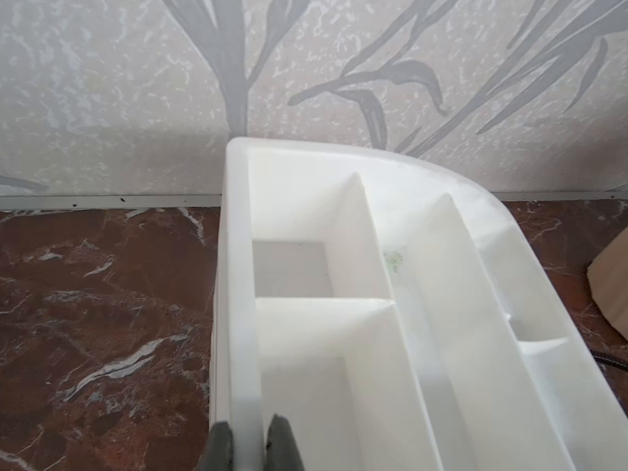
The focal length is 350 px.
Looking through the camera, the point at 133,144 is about 15.8 inches away.
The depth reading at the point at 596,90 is 21.1 inches.
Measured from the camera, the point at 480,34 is 16.6 inches away.
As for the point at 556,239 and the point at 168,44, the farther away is the point at 556,239.
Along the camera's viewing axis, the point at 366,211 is 7.2 inches out.
